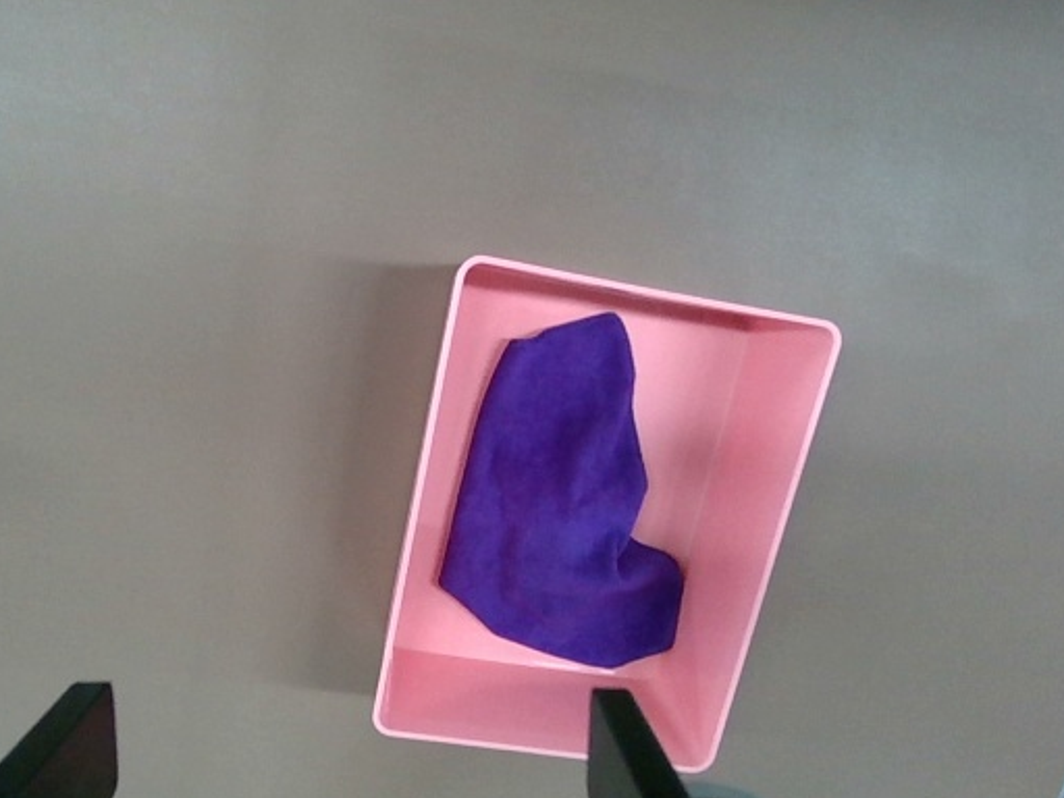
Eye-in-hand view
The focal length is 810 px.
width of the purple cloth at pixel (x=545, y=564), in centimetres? 14.3 cm.
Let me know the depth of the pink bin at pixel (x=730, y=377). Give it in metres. 0.590 m.
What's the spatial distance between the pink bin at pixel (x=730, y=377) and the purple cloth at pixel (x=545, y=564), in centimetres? 19.3 cm.
